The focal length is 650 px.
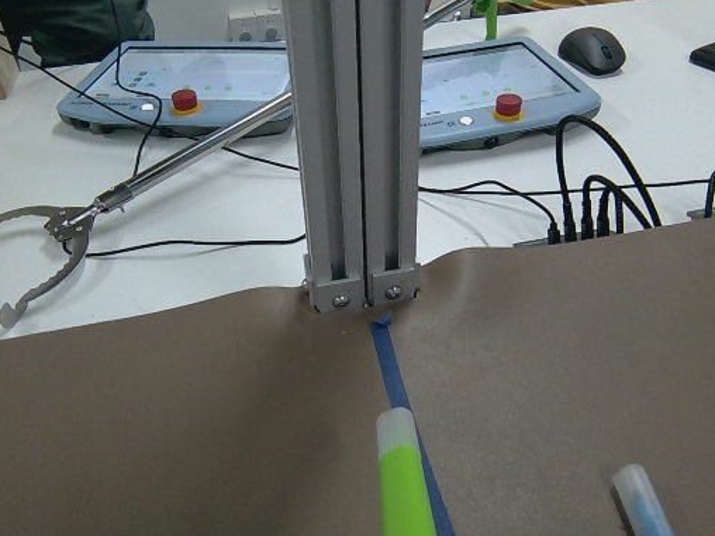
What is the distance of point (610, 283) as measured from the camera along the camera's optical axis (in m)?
0.407

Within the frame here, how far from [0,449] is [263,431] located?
133 millimetres

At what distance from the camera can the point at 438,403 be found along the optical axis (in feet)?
1.122

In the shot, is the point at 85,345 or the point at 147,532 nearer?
the point at 147,532

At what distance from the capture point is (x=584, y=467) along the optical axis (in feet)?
1.017

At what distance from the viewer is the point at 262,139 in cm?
77.4

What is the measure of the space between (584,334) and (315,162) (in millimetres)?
184

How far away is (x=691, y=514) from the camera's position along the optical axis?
28.9cm

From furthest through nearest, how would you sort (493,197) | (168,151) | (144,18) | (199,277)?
1. (144,18)
2. (168,151)
3. (493,197)
4. (199,277)

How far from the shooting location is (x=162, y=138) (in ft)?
2.552

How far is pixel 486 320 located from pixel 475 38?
71.2cm

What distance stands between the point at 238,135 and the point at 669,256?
0.461 metres

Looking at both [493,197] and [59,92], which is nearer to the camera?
[493,197]

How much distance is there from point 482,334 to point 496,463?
0.086 meters

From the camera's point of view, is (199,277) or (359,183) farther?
(199,277)

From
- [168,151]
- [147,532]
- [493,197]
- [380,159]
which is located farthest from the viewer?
[168,151]

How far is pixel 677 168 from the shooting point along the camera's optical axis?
704 millimetres

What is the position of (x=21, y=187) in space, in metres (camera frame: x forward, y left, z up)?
(0.716, 0.368, 0.088)

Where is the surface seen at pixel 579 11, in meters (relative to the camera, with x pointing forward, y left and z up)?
(1.065, -0.366, 0.423)

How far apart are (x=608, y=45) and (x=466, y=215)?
1.365 feet

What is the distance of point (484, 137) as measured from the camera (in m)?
0.721

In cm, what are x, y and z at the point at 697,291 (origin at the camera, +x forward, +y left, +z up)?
(39.9, -21.0, -1.5)

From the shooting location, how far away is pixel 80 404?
35.0 centimetres
